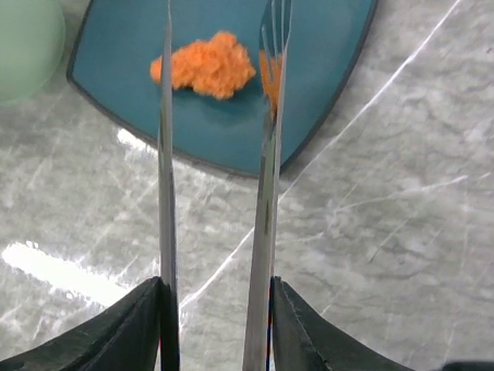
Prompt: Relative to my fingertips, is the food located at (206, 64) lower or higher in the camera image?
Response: higher

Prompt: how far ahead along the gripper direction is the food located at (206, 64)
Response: 18.1 cm

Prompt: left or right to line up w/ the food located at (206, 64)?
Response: left

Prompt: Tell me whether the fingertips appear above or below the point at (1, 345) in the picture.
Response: above

